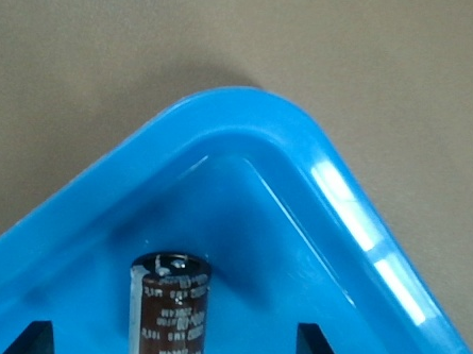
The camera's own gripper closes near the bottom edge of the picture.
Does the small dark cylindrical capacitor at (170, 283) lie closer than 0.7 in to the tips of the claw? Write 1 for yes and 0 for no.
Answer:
0
